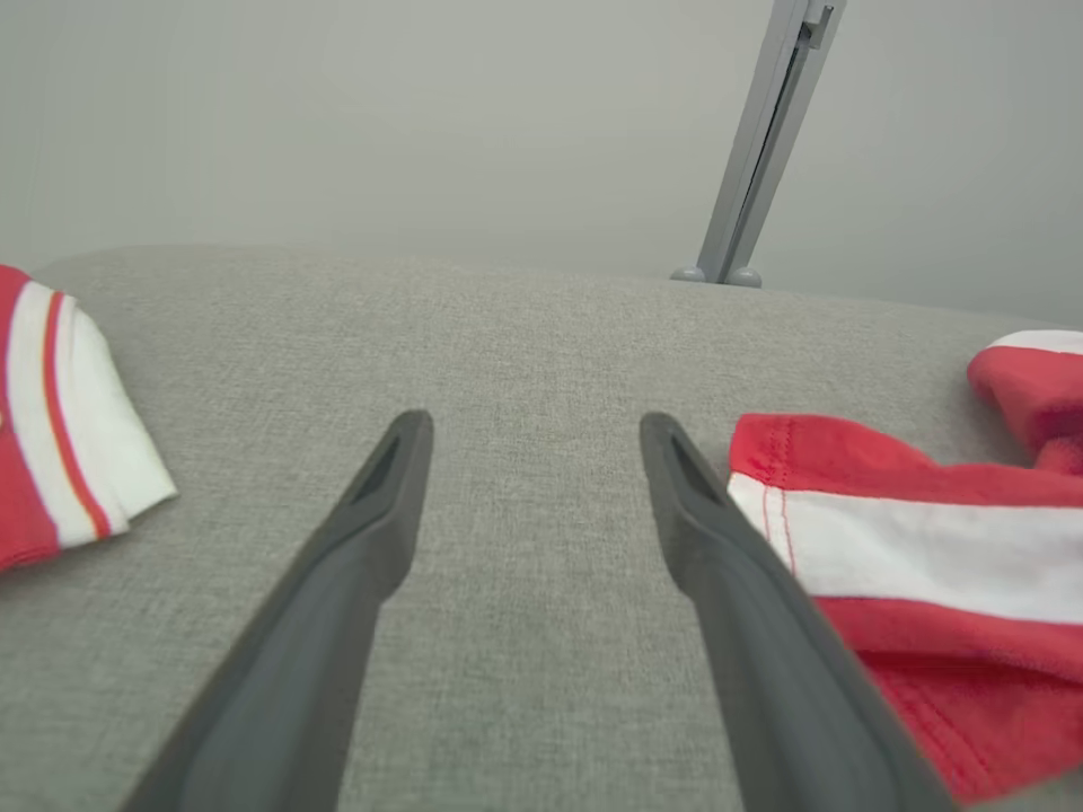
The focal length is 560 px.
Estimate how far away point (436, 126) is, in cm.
55.1
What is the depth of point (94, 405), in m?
0.183
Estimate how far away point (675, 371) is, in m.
0.251
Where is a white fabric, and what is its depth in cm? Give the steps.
Position in the image: (1054, 565)
Edge pixels: (997, 616), (1008, 506)
Apparent span = √((1008 − 997)² + (616 − 506)²) = 111 px
Actual span ≈ 2.8 cm
Depth = focal length × actual span ÷ apparent span = 560 × 2.8 ÷ 111 = 14.1 cm
